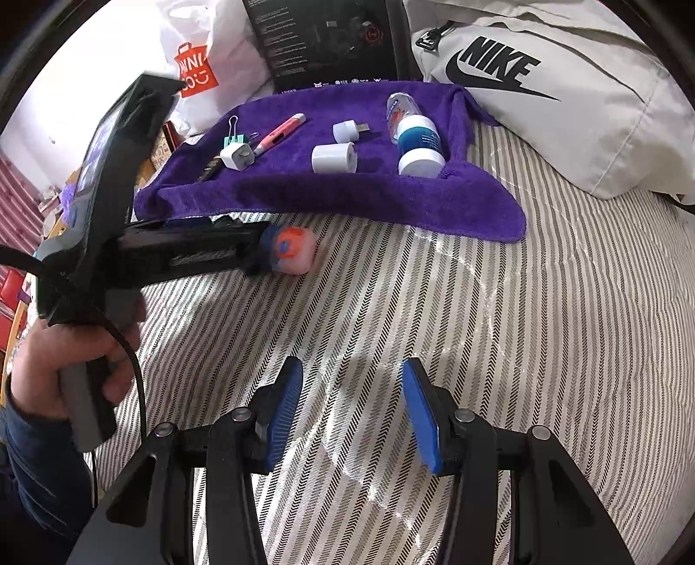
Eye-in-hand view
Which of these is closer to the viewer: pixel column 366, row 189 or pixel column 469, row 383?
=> pixel column 469, row 383
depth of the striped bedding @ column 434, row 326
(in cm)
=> 14.5 centimeters
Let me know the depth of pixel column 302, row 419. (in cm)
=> 13.3 centimeters
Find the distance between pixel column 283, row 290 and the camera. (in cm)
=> 17.6 centimeters
